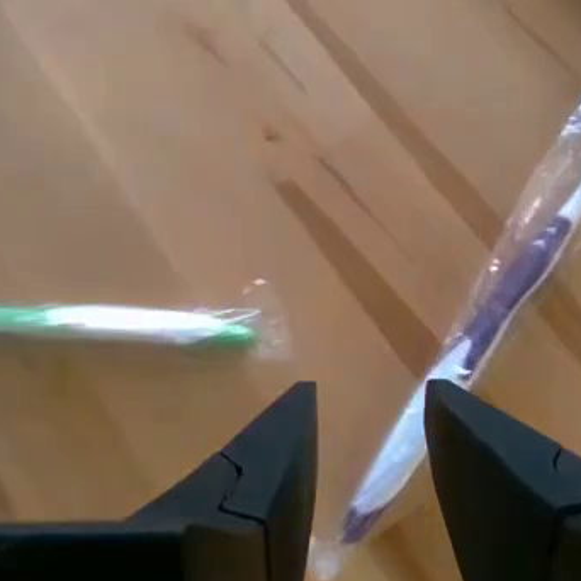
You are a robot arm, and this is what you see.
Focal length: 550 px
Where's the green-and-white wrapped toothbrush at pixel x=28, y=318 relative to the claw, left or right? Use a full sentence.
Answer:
To grasp the green-and-white wrapped toothbrush at pixel x=28, y=318, the jaws have to slide left.
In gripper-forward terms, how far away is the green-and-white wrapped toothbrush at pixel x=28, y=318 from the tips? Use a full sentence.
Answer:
In the pointing direction, the distance still to close between the jaws and the green-and-white wrapped toothbrush at pixel x=28, y=318 is 83 mm.
